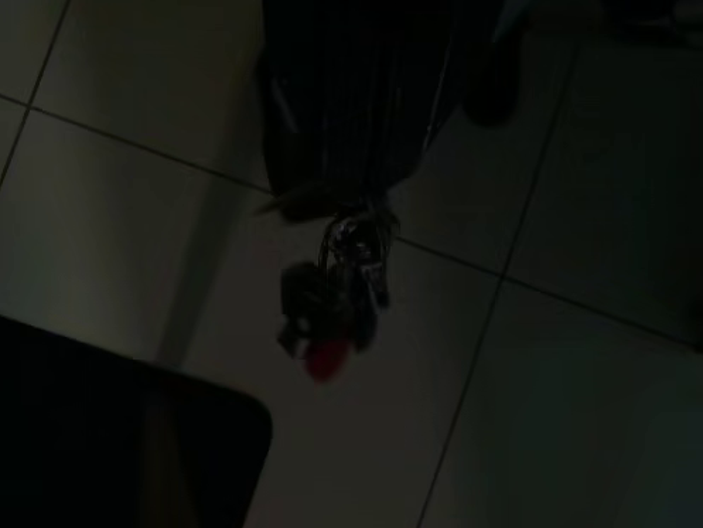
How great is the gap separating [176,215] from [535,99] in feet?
1.51

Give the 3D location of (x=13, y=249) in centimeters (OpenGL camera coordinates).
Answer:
(-39.1, 1.6, -62.0)

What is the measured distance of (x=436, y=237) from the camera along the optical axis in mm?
694

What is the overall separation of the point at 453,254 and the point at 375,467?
0.28 m

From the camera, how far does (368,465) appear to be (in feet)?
2.30

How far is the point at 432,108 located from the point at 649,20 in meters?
0.38

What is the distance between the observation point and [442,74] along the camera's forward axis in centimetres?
7.6

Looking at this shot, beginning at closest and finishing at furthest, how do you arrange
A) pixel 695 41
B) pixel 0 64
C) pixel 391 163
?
pixel 391 163 → pixel 695 41 → pixel 0 64

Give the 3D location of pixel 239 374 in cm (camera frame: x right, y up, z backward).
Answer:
(-13.4, -13.2, -66.6)

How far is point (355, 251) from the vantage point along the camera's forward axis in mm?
123

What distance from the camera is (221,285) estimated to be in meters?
0.66

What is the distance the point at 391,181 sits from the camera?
0.10 m

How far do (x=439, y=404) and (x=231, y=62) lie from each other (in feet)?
1.59

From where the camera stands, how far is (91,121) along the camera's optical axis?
62.7cm

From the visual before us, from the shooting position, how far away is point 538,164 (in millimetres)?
707

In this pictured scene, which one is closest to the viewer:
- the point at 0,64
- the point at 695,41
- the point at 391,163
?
the point at 391,163

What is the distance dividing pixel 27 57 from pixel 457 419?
2.205 feet

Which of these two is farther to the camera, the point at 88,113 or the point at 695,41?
the point at 88,113

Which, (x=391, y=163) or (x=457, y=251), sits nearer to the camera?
(x=391, y=163)

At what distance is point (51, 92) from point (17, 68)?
4.7 cm

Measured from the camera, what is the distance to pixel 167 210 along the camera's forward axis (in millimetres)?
642

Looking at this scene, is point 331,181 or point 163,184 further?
point 163,184

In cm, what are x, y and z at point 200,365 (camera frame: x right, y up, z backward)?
(-18.1, -12.1, -65.8)
